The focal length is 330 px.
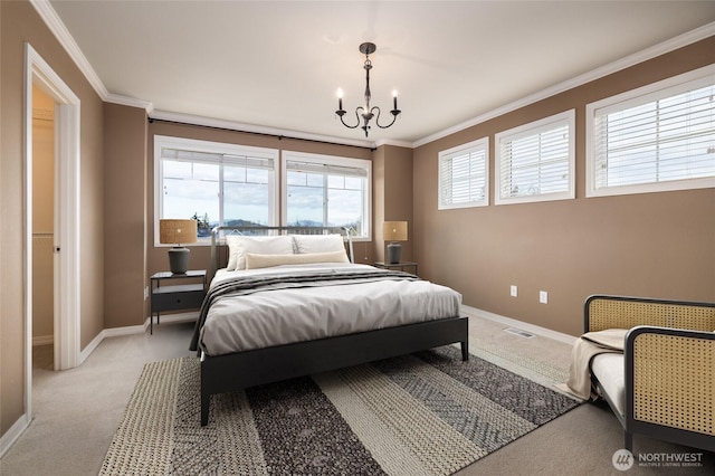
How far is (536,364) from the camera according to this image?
8.80 feet

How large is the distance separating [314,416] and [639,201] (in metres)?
3.06

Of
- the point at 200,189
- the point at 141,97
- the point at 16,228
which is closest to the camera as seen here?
the point at 16,228

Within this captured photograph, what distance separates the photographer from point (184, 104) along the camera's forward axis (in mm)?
3715

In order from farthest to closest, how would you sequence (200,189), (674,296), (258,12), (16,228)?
(200,189)
(674,296)
(258,12)
(16,228)

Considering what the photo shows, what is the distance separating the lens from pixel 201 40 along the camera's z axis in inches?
97.5

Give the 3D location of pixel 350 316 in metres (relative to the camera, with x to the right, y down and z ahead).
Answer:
(-0.05, 0.55, 2.27)

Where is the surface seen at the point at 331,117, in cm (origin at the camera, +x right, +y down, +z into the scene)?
(-33, -151, 411)

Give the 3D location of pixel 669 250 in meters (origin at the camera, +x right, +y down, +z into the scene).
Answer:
(2.47, 0.10, 2.57)

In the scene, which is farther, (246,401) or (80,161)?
(80,161)

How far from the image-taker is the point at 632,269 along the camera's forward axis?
9.14ft

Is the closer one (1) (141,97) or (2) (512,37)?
(2) (512,37)

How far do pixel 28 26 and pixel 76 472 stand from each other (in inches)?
96.8

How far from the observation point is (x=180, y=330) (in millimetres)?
3680

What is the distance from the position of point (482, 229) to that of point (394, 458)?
3199 millimetres

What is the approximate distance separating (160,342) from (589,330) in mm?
3743

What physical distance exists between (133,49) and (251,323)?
7.88 ft

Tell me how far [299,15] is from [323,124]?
7.12 ft

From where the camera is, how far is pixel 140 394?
86.0 inches

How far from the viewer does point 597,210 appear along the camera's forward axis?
302cm

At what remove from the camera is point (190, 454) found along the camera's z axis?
1.60m

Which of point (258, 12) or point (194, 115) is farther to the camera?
point (194, 115)

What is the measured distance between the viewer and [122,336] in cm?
343
